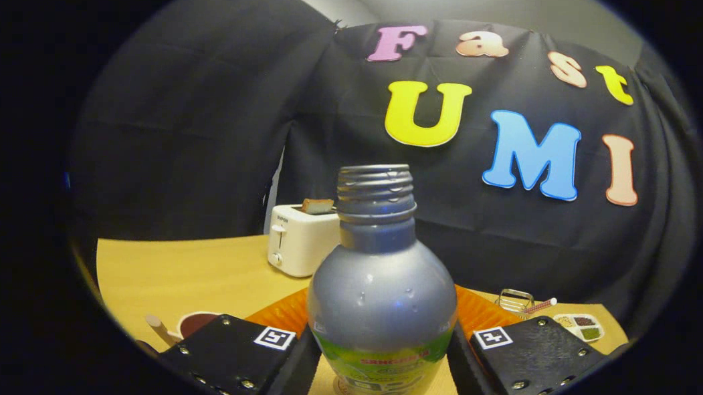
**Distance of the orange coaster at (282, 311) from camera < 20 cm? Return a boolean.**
true

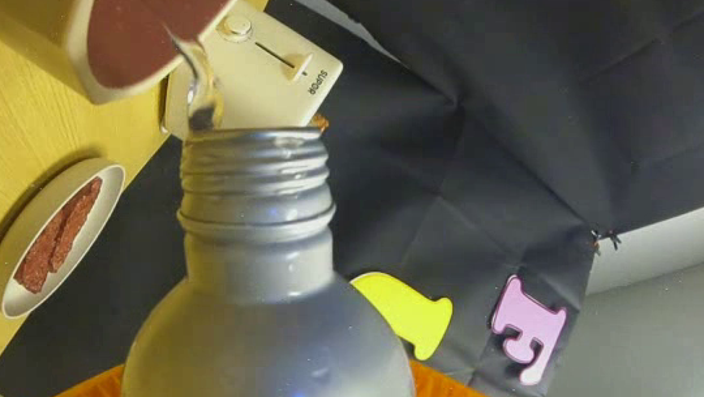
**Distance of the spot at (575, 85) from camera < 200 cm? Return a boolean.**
true

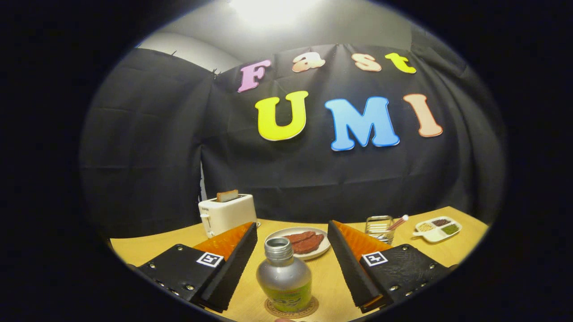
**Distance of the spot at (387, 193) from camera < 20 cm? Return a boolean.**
false

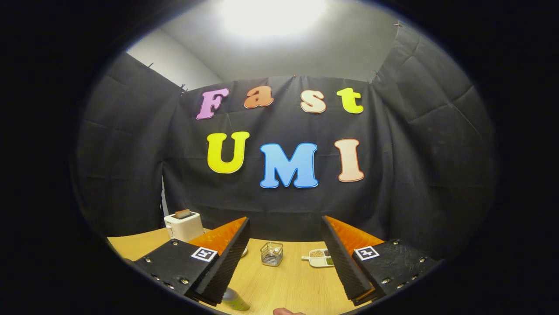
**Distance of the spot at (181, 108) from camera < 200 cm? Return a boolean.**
true

